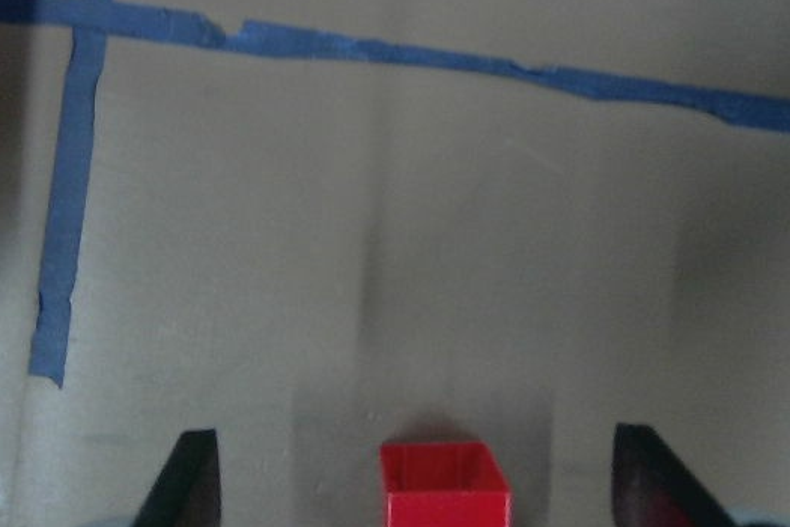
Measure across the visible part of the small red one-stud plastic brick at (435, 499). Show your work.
Physical span ≈ 3.1 cm
Edge pixels: (385, 499), (510, 499)
Span in the image = 510 − 385 = 125 px
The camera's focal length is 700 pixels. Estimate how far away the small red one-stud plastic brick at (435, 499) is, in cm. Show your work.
Depth = focal length × physical span ÷ span in the image = 700 × 3.1 ÷ 125 = 17.4 cm
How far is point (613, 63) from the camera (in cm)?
19.9
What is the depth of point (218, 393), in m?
0.201
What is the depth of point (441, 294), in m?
0.202
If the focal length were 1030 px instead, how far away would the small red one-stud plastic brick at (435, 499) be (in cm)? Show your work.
Depth = focal length × physical span ÷ span in the image = 1030 × 3.1 ÷ 125 = 25.5 cm
